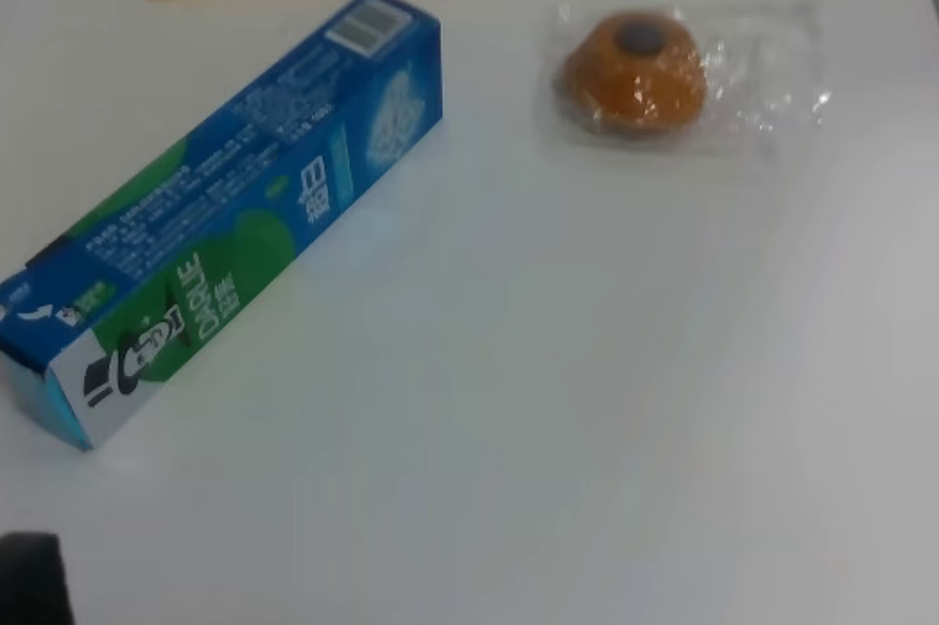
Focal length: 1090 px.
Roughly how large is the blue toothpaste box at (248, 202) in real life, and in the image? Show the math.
Real size ≈ 23.9 cm
Edges: (19, 388), (440, 48)
Size in the image = sqrt((440 - 19)^2 + (388 - 48)^2) = 541 px
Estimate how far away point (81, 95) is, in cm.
55.0
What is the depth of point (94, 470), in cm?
42.3
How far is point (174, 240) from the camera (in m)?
0.418
